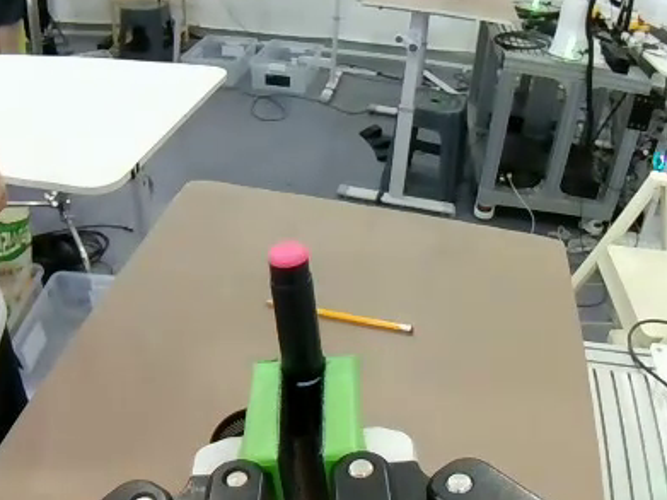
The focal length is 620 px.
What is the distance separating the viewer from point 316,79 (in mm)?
3850

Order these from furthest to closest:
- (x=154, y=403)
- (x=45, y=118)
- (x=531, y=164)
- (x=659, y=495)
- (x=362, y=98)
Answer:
(x=362, y=98) > (x=531, y=164) > (x=45, y=118) > (x=659, y=495) > (x=154, y=403)

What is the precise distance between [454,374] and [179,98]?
861 millimetres

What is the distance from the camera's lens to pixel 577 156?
105.70 inches

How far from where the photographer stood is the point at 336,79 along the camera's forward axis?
12.325 feet

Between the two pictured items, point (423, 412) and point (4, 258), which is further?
point (4, 258)

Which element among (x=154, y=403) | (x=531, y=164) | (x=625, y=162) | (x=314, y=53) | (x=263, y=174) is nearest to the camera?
(x=154, y=403)

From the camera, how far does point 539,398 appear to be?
66.1 cm

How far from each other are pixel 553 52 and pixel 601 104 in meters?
0.403

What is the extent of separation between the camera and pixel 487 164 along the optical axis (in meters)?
2.541

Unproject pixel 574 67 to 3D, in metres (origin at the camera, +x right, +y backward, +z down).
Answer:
(0.924, -2.178, -0.688)

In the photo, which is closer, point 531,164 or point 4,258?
point 4,258

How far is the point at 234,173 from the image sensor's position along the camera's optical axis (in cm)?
287.4

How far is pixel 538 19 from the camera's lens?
8.779 ft

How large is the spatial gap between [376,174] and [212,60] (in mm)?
1524

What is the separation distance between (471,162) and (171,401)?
7.724 ft

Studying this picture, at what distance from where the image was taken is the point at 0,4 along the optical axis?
236.5cm

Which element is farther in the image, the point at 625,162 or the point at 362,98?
the point at 362,98

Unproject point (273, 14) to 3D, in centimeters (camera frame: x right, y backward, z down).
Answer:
(-42.0, -423.7, -169.6)

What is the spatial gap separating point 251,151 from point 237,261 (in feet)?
7.582

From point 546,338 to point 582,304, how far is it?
65.52 inches

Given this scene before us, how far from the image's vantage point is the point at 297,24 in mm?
4267

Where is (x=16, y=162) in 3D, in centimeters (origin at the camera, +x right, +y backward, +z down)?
(-56.0, -99.1, -15.2)
